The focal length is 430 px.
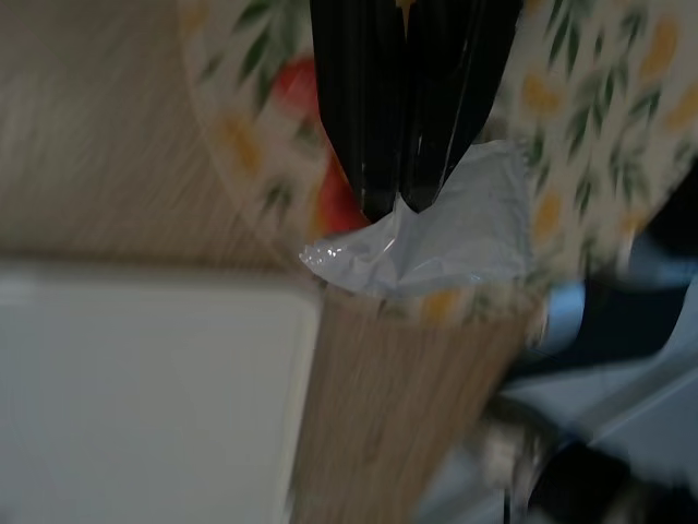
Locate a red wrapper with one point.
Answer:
[343,205]

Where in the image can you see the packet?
[435,234]

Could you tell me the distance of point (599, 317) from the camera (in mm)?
160
